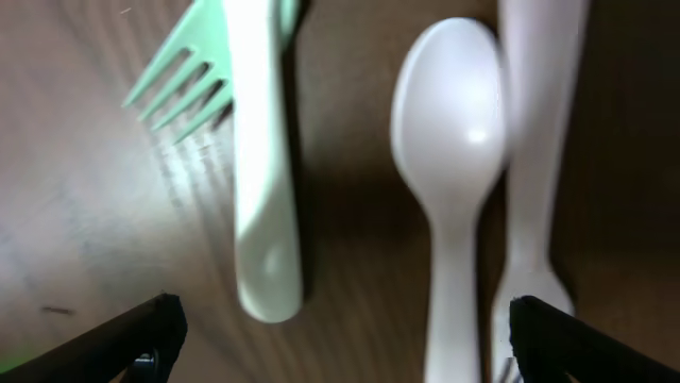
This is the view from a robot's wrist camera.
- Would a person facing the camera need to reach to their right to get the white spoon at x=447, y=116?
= no
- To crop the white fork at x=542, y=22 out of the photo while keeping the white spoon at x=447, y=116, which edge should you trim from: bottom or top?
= top
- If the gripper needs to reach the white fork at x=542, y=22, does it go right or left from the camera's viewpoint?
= right
